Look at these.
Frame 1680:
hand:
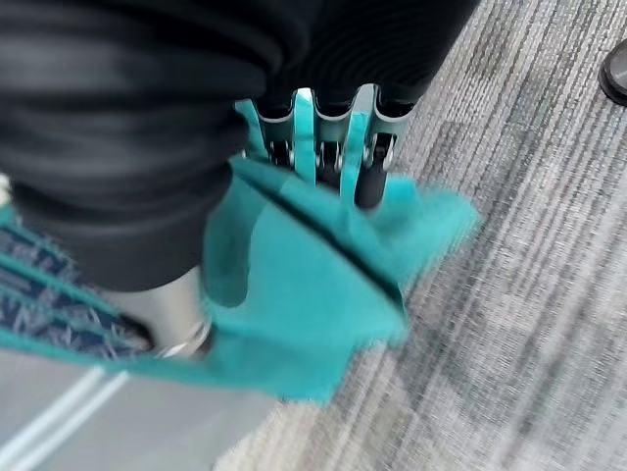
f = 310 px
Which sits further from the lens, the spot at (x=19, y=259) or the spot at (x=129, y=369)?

spot at (x=129, y=369)

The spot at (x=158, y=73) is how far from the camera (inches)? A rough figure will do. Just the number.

2

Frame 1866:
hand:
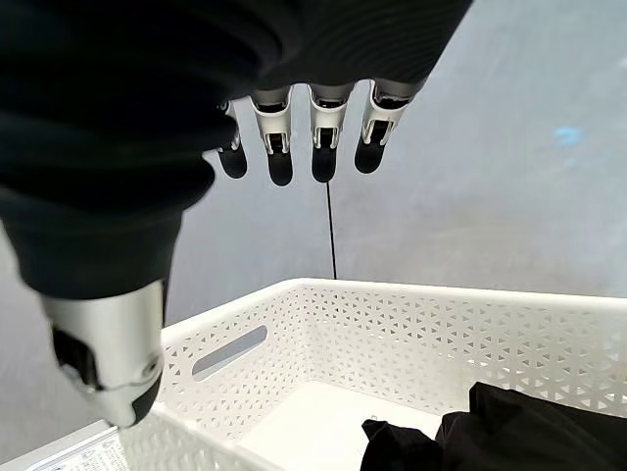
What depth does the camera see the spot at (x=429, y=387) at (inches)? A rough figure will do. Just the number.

13

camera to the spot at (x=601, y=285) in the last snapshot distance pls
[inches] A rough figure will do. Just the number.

14

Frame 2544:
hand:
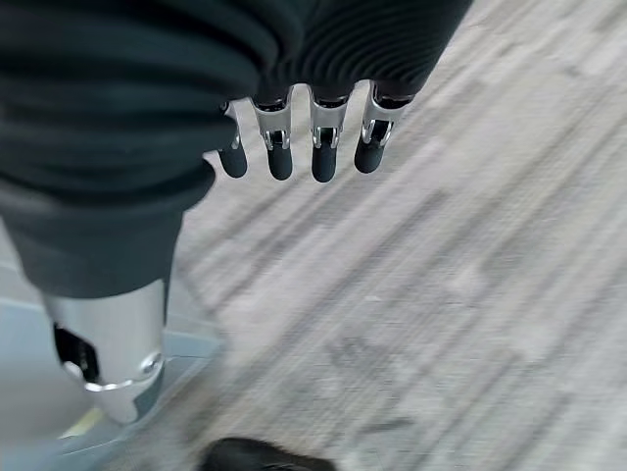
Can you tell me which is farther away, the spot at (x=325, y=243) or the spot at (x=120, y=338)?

spot at (x=325, y=243)

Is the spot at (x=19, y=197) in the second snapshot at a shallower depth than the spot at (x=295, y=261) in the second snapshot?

Yes.

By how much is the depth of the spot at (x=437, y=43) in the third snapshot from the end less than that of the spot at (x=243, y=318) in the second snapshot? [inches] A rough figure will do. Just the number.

10

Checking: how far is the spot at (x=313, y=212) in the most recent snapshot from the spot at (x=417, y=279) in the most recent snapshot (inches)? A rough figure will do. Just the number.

10

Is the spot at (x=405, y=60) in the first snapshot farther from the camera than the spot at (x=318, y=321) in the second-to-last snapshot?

No.

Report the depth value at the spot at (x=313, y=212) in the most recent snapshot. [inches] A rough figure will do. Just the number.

26

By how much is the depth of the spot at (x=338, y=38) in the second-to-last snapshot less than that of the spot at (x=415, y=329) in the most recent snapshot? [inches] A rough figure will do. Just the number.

19

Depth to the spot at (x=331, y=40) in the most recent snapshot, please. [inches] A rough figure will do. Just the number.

3

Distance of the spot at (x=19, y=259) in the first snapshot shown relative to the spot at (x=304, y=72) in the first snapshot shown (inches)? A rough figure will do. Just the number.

3

